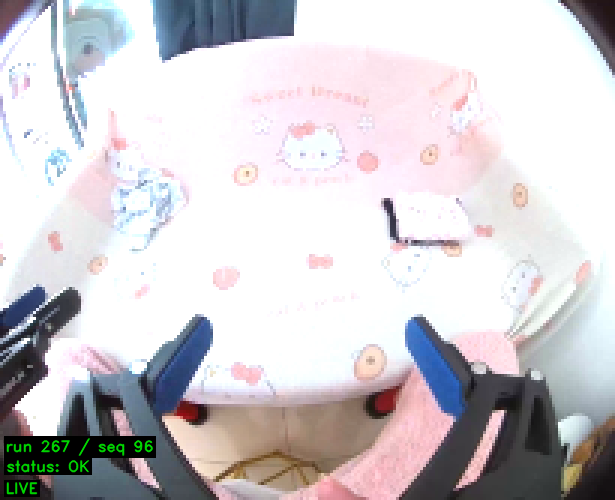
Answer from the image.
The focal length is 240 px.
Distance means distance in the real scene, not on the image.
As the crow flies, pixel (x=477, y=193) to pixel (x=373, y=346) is 55.1 centimetres.
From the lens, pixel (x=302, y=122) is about 58.0 centimetres away.
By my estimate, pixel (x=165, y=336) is 36.0 centimetres from the camera.
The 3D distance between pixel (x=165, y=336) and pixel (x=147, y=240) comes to 26.8 centimetres.
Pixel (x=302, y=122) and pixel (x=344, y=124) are 12.0 centimetres apart.
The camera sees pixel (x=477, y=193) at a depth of 54.5 centimetres.
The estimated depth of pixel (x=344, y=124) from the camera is 59.0 centimetres.
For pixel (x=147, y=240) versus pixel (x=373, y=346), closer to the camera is pixel (x=373, y=346).
